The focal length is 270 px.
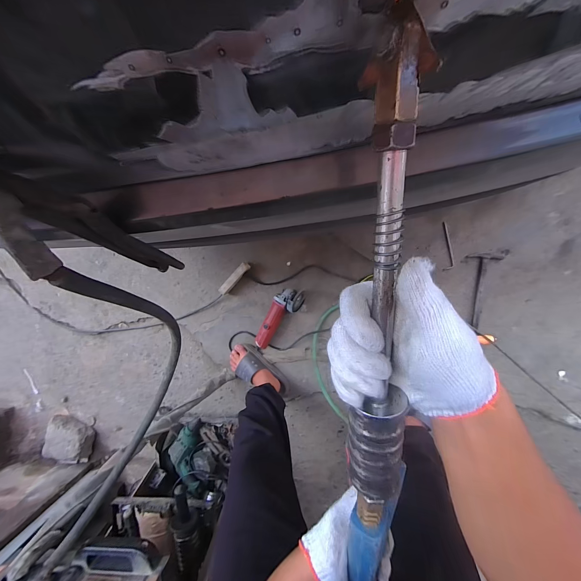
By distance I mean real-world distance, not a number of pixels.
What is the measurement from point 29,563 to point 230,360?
2.198ft

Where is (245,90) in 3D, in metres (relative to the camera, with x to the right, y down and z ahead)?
(-0.028, -0.123, 0.166)

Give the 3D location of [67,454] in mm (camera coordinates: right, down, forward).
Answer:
(-979, 721, 1178)

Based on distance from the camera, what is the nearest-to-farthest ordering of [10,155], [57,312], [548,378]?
1. [10,155]
2. [548,378]
3. [57,312]

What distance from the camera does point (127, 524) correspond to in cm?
81.8

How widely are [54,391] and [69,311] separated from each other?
432 mm

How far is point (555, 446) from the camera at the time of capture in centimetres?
100.4

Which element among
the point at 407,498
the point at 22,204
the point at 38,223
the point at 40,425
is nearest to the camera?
the point at 22,204

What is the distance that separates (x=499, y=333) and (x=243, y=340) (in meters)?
0.963

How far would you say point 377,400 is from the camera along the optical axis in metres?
0.219

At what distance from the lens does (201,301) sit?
1.126 metres

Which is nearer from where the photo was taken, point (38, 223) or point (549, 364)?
point (38, 223)

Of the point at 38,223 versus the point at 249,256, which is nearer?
the point at 38,223

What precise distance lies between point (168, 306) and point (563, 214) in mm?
1523

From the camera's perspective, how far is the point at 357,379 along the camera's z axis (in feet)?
0.659

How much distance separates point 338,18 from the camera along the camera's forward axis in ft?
0.447

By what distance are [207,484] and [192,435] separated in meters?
0.221

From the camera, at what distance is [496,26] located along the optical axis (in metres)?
0.149

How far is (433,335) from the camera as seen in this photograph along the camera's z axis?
16.3 cm

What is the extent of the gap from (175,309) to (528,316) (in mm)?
1370

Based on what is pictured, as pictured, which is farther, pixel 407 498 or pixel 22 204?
pixel 407 498

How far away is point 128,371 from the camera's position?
3.938 ft

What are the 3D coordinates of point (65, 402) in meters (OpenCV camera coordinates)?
(-1.042, 0.516, 1.243)
